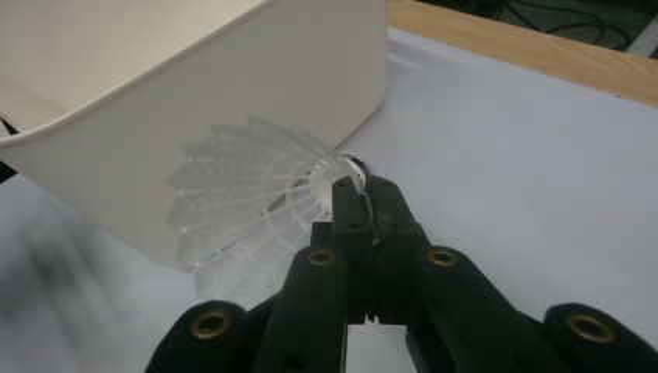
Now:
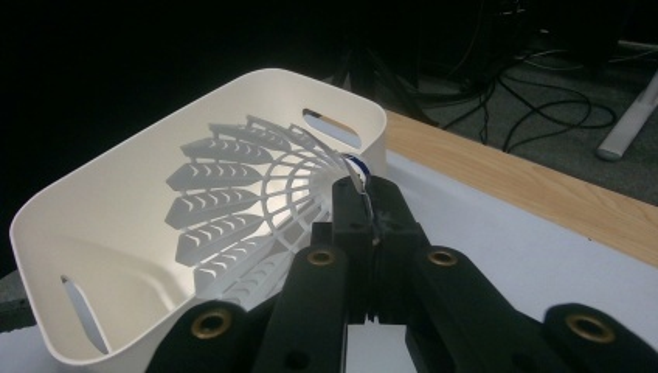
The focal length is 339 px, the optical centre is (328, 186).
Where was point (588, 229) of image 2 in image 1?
[614, 94]
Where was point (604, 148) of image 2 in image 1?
hidden
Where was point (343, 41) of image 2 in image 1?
out of view
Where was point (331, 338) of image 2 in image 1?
on the gripper
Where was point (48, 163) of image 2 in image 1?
hidden
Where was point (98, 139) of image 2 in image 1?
hidden
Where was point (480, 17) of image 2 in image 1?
out of view
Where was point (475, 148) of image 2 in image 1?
[487, 25]
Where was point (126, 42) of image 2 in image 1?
out of view
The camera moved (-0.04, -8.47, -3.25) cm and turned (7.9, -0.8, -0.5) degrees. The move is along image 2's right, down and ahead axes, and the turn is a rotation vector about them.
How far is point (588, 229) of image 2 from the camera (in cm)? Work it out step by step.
Match in image 1: (614, 94)
Lens distortion: small
Without the rotation = (614, 94) rotated by (-7.9, 0.8, 0.5) degrees = (615, 144)
Parallax in y = 144 - 229 = -85 px
Pixels from centre = 144 - 186 = -42 px
Depth = (focal length * move down - pixels from centre * move ahead) / parallax = (339 * (-8.47) - (-42) * (-3.25)) / (-85) = (-2871.33 - 136.5) / (-85) = -3007.83 / (-85) = 35.4 cm
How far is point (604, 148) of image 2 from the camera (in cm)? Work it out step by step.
Match in image 1: hidden, so can't triangulate
Depth by eye ~ 117.5 cm
